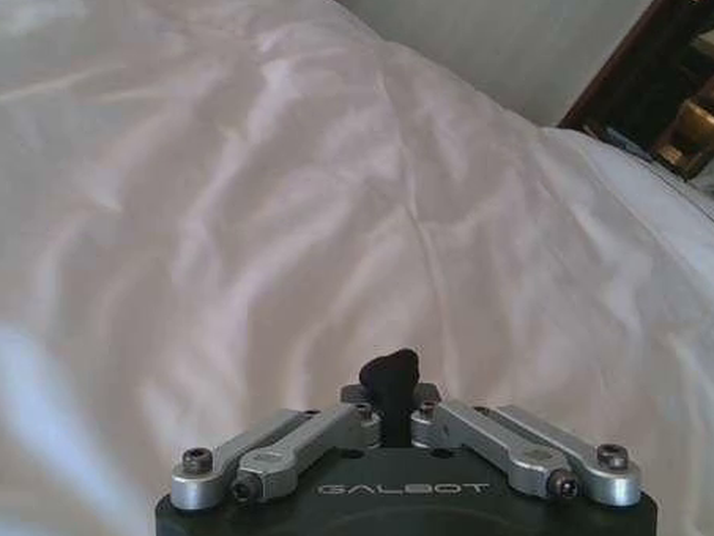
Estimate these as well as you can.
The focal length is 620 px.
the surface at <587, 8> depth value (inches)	129.8
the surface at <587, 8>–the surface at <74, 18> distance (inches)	131.2
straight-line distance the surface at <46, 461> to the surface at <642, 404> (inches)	20.7
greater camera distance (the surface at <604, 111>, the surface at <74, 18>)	surface at <604, 111>
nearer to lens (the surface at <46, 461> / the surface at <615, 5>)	surface at <46, 461>
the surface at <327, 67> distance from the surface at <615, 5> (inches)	118.9
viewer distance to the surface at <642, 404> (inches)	23.4
